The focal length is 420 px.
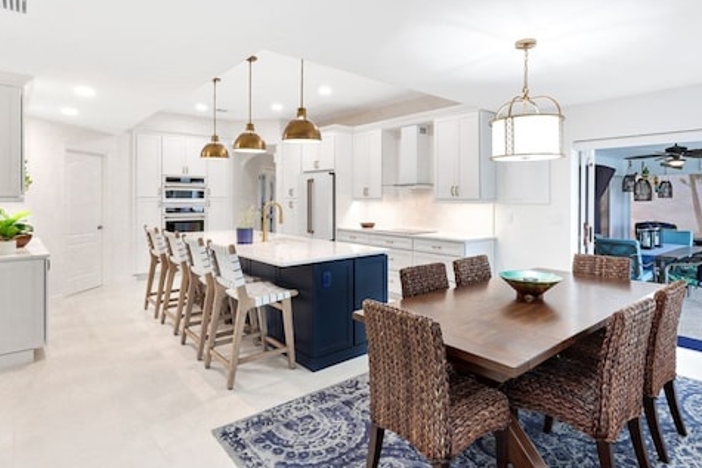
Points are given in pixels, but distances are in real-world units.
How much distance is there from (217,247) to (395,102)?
146 inches

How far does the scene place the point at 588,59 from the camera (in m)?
2.94

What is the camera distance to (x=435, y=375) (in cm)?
166

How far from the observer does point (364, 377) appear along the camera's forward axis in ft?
10.9

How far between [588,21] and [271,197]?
6.64m

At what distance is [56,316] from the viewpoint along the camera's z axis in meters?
4.99

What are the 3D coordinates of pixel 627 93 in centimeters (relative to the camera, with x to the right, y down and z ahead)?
(267, -136, 389)

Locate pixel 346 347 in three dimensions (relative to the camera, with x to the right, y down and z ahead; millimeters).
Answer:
(-29, 940, 3637)

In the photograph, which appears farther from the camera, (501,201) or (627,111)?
(501,201)

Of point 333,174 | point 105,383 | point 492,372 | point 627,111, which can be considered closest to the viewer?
point 492,372

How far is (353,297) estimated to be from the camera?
3650mm

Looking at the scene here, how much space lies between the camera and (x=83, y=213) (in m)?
6.19

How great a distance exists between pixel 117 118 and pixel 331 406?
4.51 metres

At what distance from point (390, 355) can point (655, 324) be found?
1408 mm

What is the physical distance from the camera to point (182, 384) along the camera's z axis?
10.6 feet

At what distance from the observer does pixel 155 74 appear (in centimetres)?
353

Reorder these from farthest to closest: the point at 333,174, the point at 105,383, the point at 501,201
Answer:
1. the point at 333,174
2. the point at 501,201
3. the point at 105,383

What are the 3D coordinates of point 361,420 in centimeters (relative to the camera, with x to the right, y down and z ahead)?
(7, 113, 268)

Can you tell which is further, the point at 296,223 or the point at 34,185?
the point at 296,223

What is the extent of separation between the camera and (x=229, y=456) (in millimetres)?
2356

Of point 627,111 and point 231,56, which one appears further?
point 627,111

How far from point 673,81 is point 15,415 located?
546cm

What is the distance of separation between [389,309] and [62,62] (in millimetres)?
3230
